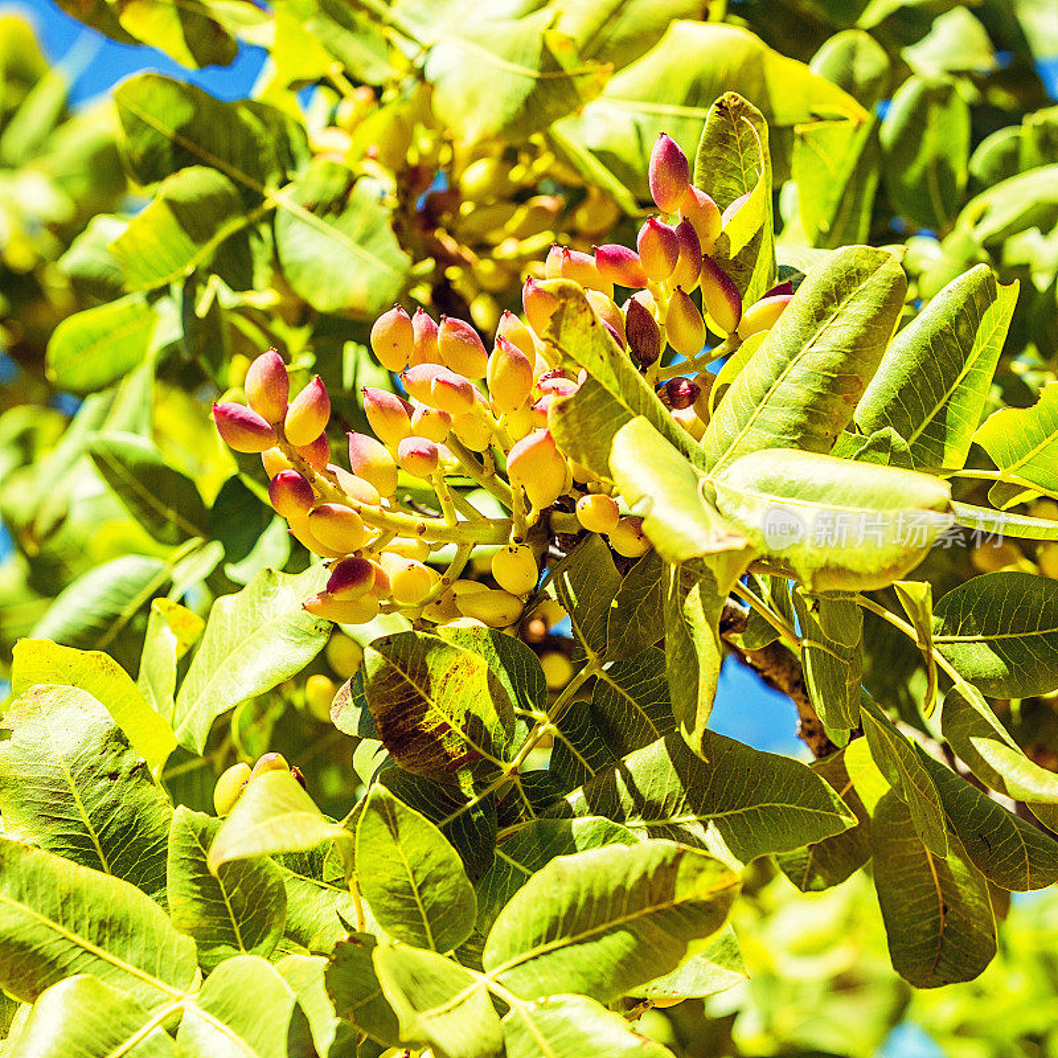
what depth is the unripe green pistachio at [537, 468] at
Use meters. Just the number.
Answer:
0.434
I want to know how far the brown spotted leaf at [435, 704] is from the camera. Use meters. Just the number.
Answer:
0.428
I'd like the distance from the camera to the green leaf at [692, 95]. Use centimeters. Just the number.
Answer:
57.8
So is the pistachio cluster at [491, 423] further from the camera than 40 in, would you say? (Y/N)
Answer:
N
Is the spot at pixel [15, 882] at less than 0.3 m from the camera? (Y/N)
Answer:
N
